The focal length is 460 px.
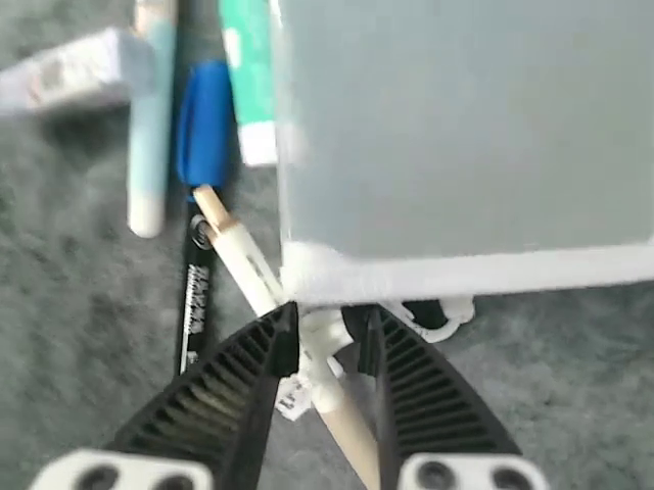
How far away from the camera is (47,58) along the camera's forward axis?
0.493 ft

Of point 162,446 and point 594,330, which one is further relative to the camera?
point 594,330

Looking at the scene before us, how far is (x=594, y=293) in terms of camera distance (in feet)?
0.493

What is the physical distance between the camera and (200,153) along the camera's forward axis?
6.45 inches

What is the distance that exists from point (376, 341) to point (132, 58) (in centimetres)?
11.8

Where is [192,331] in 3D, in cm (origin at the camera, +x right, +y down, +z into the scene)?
(-5.4, 3.2, 17.2)

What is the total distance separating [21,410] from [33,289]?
0.171 ft

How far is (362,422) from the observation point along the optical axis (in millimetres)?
162

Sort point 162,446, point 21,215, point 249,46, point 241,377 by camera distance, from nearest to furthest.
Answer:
point 162,446 → point 241,377 → point 249,46 → point 21,215

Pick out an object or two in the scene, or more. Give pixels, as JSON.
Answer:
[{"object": "cream pencil", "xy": [240, 256]}]

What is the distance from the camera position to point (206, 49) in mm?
162

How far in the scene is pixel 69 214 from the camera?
0.178m

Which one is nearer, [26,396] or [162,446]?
[162,446]

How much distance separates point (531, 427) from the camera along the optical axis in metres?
0.157

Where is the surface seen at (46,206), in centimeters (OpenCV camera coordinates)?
(-11.3, -1.5, 17.9)

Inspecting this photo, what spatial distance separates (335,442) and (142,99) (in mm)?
140

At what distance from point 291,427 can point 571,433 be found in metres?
0.097

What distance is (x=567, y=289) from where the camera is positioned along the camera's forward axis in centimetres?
15.2
